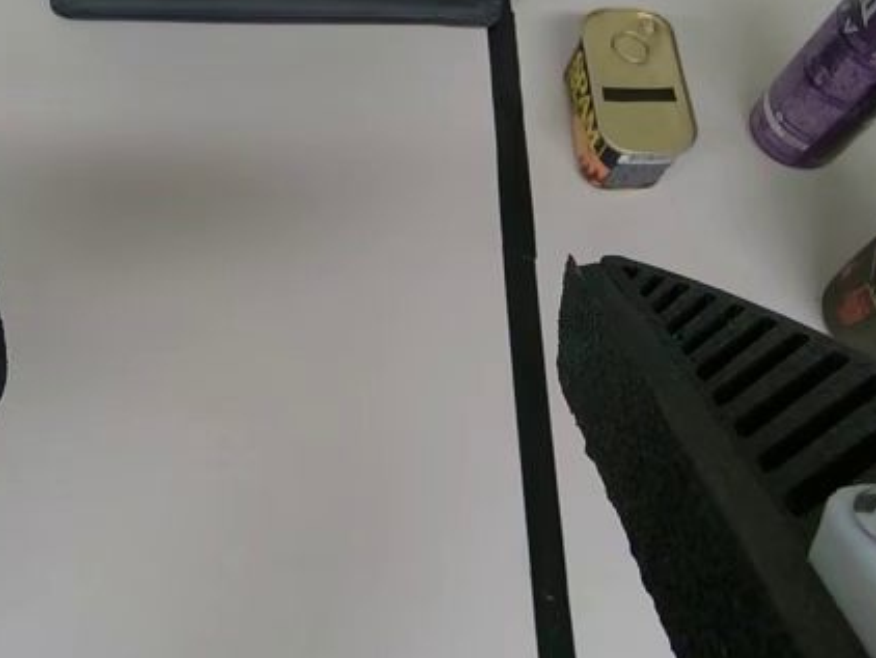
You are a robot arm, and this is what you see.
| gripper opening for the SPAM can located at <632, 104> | 6.3 centimeters |
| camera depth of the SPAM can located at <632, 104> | 46.2 centimeters |
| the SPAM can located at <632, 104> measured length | 10.9 centimeters |
